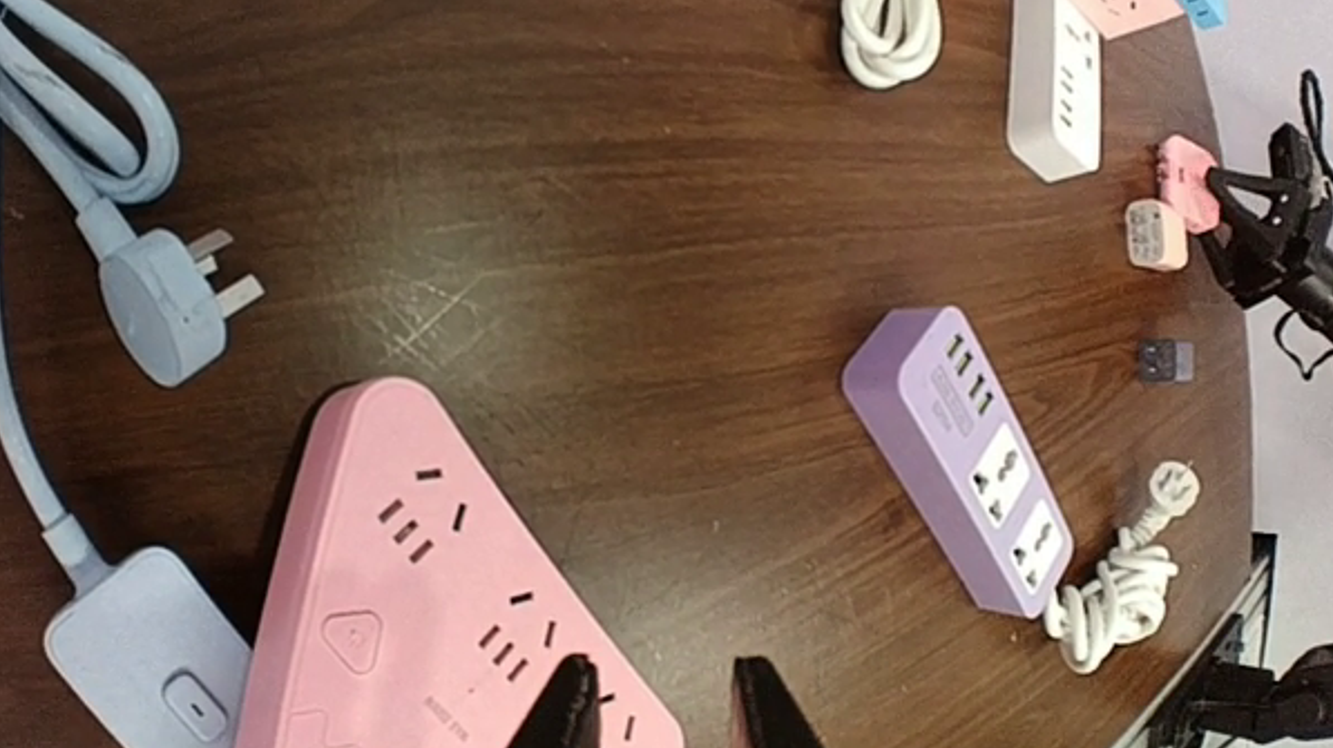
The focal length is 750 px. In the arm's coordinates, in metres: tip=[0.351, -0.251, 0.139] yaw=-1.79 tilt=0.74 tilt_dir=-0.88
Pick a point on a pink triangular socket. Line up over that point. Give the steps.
Pink triangular socket: pixel (405, 612)
Going straight down, the gripper lands at: (472, 554)
Error right in the image ≈ -0.020 m
Error up in the image ≈ -0.013 m
Image right, in the arm's axes = (cos(yaw), sin(yaw)) = (cos(-1.79), sin(-1.79)) = (-0.217, -0.976)
Image up, in the arm's axes = (-sin(yaw), cos(yaw)) = (0.976, -0.217)
Move = error right · image right + error up · image up = -0.020 · (-0.217, -0.976) + (-0.013) · (0.976, -0.217) = (-0.008, 0.022) m
Goal = tip + move = (0.351, -0.251) + (-0.008, 0.022) = (0.343, -0.229) m
Length of the move = √((-0.008)² + 0.022²) = 0.023 m
Lined up to begin with (within 0.02 m)? 0.023 ≥ 0.02, so no
